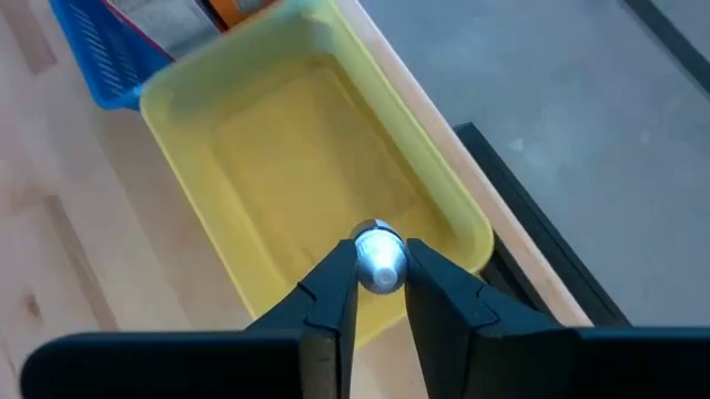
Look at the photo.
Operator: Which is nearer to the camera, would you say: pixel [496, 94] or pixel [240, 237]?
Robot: Pixel [240, 237].
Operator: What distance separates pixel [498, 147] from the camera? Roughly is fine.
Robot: Approx. 108 centimeters.
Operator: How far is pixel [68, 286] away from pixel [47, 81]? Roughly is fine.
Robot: Approx. 16 centimeters.
